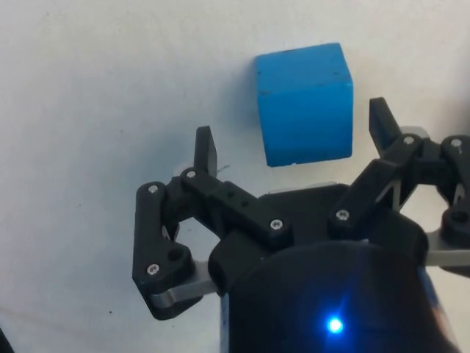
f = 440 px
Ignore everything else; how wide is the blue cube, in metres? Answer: approx. 0.05m
